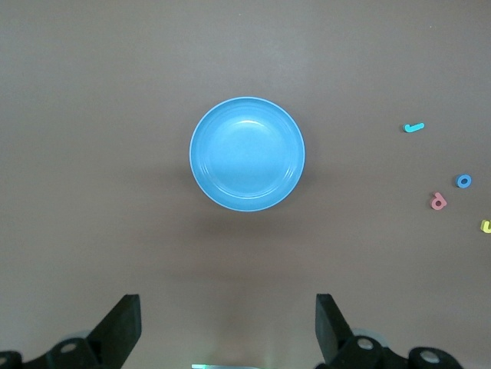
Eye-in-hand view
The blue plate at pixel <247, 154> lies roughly 38.4 cm from the fingertips.
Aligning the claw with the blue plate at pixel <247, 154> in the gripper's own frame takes 0.9 cm to the right and 9.0 cm up.
